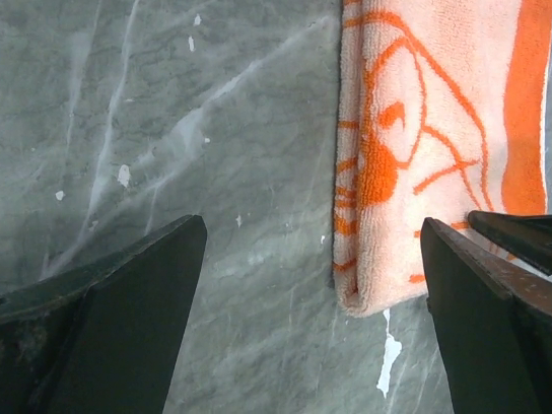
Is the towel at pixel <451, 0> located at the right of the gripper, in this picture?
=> yes
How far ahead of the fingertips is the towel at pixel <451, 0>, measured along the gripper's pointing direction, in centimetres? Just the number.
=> 12.1
